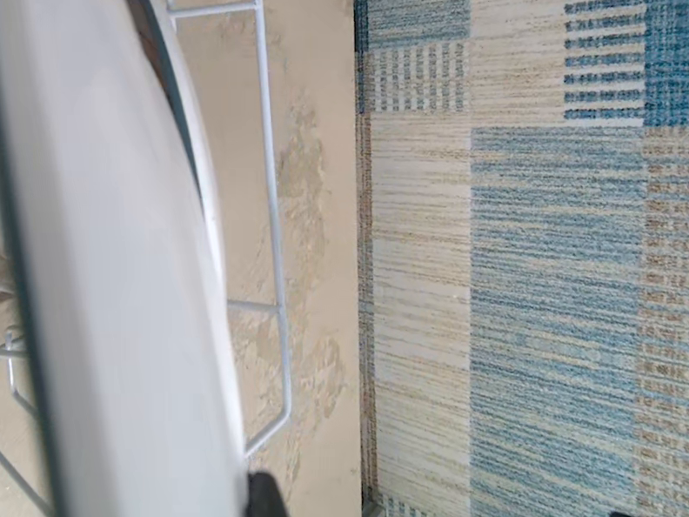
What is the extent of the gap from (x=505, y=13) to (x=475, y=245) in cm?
21.9

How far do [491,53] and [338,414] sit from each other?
37.6 centimetres

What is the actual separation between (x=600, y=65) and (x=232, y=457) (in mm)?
577

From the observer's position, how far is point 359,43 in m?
0.66

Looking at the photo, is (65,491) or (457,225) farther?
(457,225)

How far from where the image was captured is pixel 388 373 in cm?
73.6

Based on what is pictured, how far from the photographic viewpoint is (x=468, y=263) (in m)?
0.66

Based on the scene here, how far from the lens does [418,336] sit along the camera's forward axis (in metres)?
0.71

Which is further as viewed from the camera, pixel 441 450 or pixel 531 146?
pixel 441 450

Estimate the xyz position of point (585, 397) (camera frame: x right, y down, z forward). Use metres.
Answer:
(0.218, 0.117, 0.636)

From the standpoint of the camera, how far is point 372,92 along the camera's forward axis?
2.184 ft

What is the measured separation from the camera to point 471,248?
0.65 m

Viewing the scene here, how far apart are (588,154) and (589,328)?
15.4cm

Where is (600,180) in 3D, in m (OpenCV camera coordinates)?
(0.224, -0.071, 0.585)

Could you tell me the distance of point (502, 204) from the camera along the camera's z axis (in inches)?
24.80

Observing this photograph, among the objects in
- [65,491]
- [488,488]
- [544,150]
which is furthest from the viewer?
[488,488]

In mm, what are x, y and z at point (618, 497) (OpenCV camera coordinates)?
(244, 201, 643)

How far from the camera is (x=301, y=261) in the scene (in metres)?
0.54

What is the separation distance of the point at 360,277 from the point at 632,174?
0.29 meters

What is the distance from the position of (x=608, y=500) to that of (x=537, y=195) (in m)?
0.28

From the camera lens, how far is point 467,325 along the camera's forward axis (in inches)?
26.61

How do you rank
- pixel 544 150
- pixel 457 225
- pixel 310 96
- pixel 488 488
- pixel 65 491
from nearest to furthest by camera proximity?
pixel 65 491
pixel 310 96
pixel 544 150
pixel 457 225
pixel 488 488

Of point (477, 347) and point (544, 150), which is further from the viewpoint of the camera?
point (477, 347)
